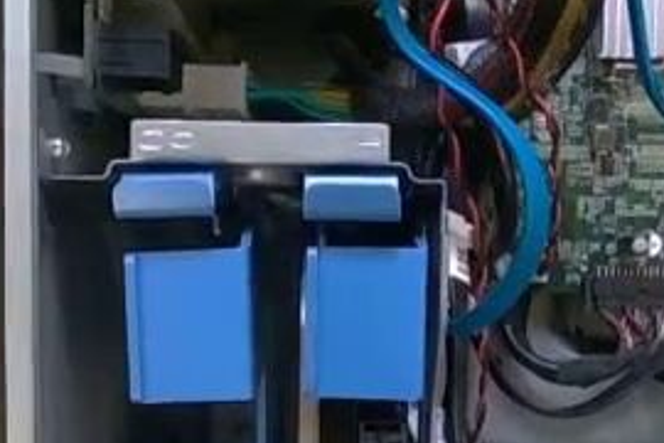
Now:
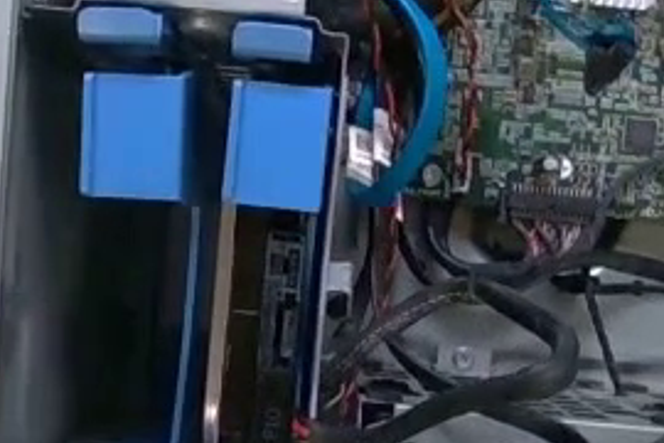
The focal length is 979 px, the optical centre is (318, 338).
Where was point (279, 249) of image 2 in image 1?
[373, 442]
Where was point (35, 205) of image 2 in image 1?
[72, 397]
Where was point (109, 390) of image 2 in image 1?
out of view
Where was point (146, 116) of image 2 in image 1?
[203, 301]
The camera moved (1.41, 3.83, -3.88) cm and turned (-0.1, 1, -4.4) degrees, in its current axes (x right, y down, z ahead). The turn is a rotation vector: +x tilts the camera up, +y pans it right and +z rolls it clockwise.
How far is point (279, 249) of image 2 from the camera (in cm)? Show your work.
Match in image 1: (373, 442)
Lens distortion: small
With the camera's turn undone = (373, 442) rotated by (0.1, -1, 4.4) degrees = (348, 443)
Shift in y = 443 − 249 = 194 px
Pixels from centre = 443 − 338 = 105 px
Depth = (focal length × move down − pixels from centre × move ahead) / shift = (979 × 3.83 − 105 × (-3.88)) / 194 = (3749.57 − (-407.4)) / 194 = 4156.97 / 194 = 21.4 cm
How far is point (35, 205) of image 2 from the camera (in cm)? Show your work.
Match in image 1: (72, 397)
Lens distortion: small
With the camera's turn undone = (72, 397) rotated by (0.1, -1, 4.4) degrees = (50, 376)
Shift in y = 376 − 205 = 171 px
Pixels from centre = 376 − 338 = 38 px
Depth = (focal length × move down − pixels from centre × move ahead) / shift = (979 × 3.83 − 38 × (-3.88)) / 171 = (3749.57 − (-147.44)) / 171 = 3897.01 / 171 = 22.8 cm
